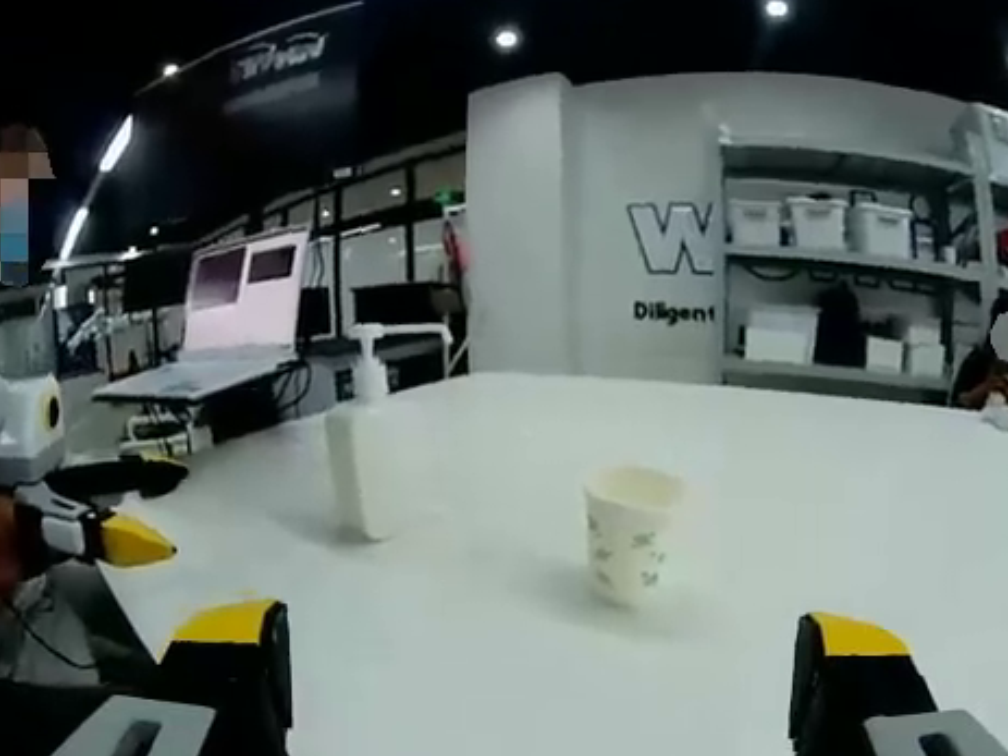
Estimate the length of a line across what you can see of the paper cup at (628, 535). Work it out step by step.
True size: about 5.1 cm
Opposite edges: (586, 535), (665, 535)
Apparent size = 665 - 586 = 79 px
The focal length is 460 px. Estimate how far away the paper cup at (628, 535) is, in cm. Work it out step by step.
Distance = focal length * true size / apparent size = 460 * 5.1 / 79 = 29.7 cm
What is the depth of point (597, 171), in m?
2.941
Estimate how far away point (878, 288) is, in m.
2.298
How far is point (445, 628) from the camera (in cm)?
26.8
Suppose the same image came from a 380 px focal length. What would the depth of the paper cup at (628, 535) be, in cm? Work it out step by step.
Distance = focal length * true size / apparent size = 380 * 5.1 / 79 = 24.5 cm
